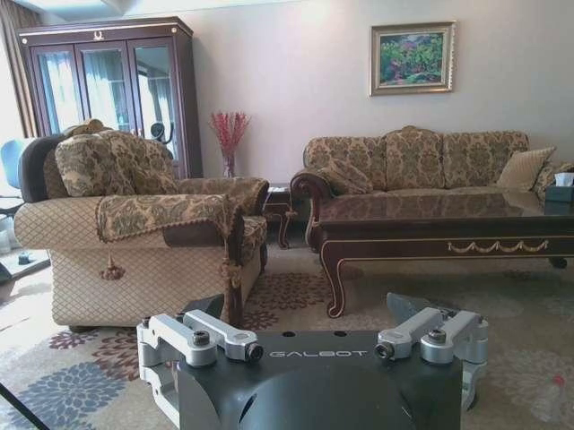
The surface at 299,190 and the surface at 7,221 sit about 209 cm from each other.
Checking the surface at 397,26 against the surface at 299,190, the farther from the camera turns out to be the surface at 397,26.
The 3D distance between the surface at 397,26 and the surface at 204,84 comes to 198 cm.
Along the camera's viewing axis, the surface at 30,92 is 339 cm out.
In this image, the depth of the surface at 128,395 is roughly 126 cm.
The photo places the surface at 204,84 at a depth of 363 cm.
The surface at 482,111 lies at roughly 347 cm from the camera.
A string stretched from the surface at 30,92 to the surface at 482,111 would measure 441 cm.
